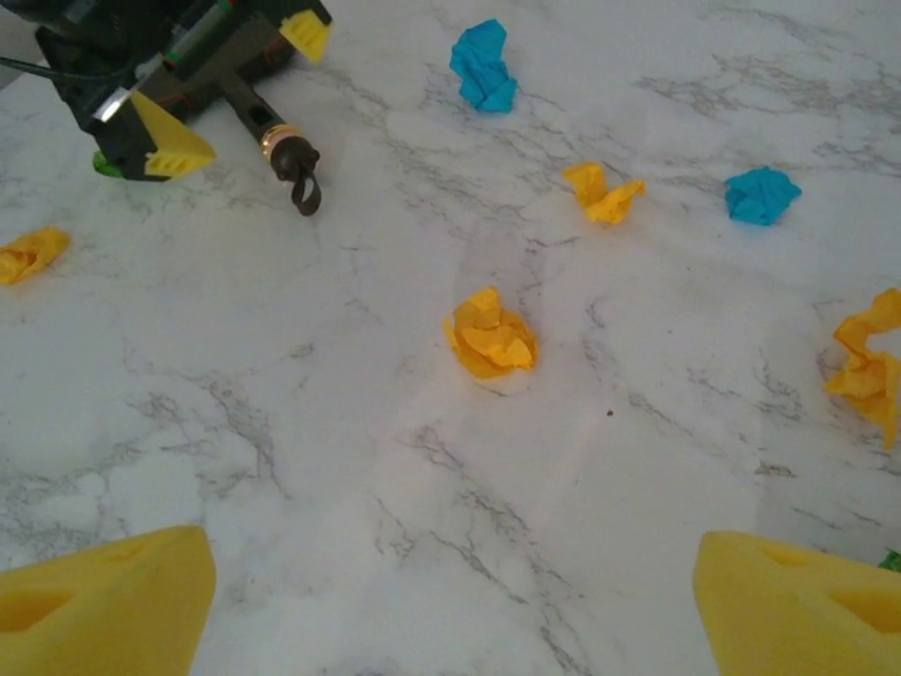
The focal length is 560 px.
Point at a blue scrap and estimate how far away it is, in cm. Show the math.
Location: (762, 193)
Edges: (739, 176), (779, 216)
Size in pixels = √((779 - 739)² + (216 - 176)²) = 57 px
Physical size ≈ 3.0 cm
Depth = focal length · physical size / size in pixels = 560 · 3.0 / 57 = 29.5 cm
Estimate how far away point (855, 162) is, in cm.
29.4
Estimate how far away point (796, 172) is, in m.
0.297
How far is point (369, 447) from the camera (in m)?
0.257
